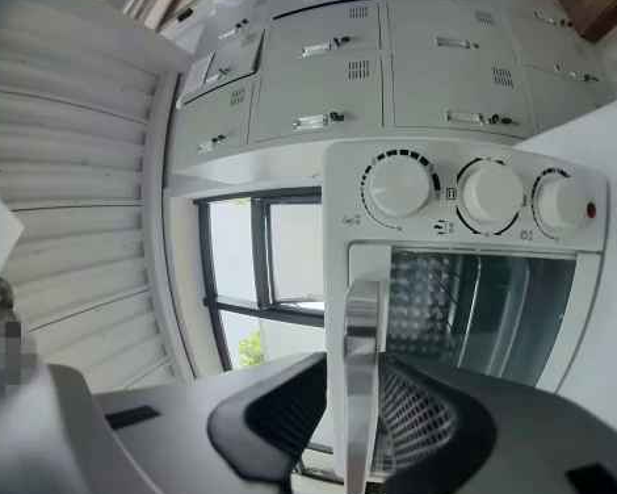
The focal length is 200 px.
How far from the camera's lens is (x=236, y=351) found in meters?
1.938

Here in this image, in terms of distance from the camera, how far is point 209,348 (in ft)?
6.148

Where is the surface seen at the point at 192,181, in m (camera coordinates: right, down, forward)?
(-0.886, -0.488, 1.421)

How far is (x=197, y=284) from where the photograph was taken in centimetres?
182.0

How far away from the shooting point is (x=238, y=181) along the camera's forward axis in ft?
3.794

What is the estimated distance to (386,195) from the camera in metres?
0.113

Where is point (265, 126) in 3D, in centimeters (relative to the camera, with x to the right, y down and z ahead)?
(-15.3, -39.8, 62.0)

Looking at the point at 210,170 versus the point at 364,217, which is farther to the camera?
the point at 210,170

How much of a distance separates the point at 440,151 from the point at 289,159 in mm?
711

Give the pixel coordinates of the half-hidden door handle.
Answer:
(361, 315)

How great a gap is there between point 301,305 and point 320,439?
5.452 ft

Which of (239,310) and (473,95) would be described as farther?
(239,310)

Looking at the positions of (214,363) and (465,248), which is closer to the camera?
(465,248)

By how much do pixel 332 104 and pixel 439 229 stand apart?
1.917ft

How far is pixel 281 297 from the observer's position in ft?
5.473

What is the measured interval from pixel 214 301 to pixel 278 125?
1.703m

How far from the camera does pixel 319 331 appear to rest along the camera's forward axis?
4.973ft

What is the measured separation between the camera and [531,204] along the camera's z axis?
0.276 ft
